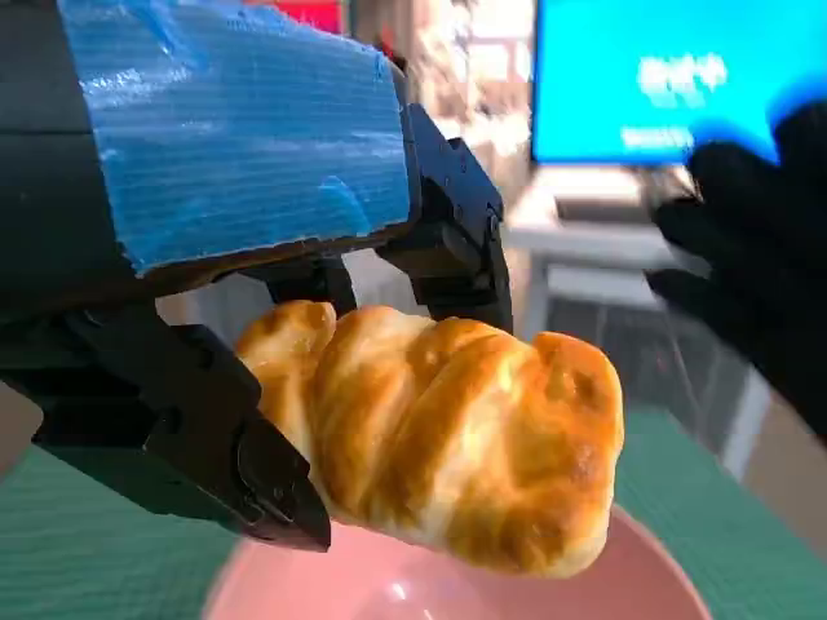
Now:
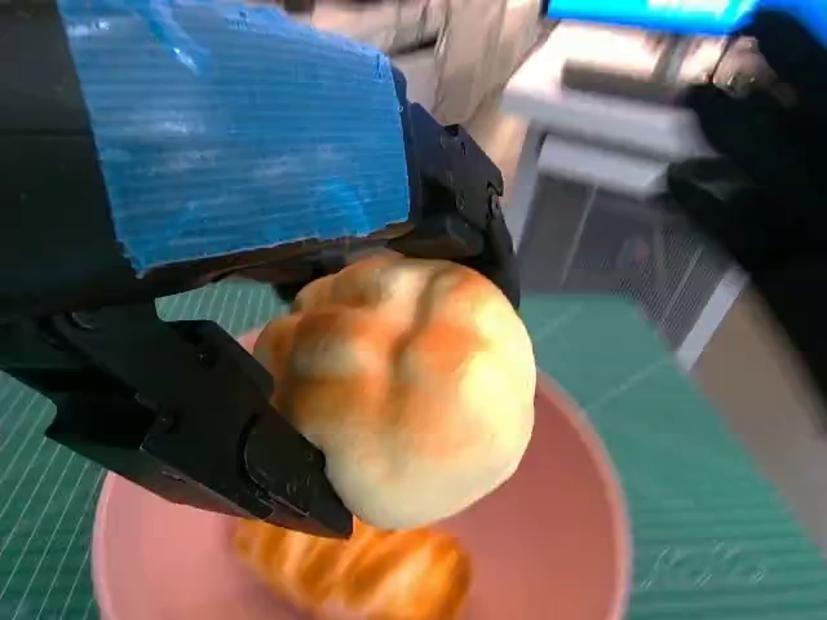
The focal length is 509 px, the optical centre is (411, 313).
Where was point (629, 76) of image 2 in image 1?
[617, 204]
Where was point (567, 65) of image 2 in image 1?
[558, 200]
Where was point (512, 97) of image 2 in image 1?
[511, 233]
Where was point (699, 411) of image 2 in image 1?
[758, 518]
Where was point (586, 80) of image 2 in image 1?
[577, 211]
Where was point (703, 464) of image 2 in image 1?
[777, 577]
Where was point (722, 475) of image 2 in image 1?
[803, 590]
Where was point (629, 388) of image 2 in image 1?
[679, 499]
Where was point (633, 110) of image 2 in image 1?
[627, 233]
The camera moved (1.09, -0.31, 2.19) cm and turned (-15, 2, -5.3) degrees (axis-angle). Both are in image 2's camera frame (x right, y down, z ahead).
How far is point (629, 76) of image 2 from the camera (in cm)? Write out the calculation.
Match in image 1: (617, 204)
Lens distortion: small
With the camera's turn undone = (617, 204) rotated by (15, -2, 5.3) degrees = (631, 77)
Disparity in x = 631 - 629 = 2 px, too small to triangulate
Depth by eye ≈ 99.1 cm
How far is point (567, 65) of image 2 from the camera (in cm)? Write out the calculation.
Match in image 1: (558, 200)
Lens distortion: small
With the camera's turn undone = (558, 200) rotated by (15, -2, 5.3) degrees = (569, 65)
Disparity in x = 569 - 567 = 2 px, too small to triangulate
Depth by eye ≈ 101.4 cm
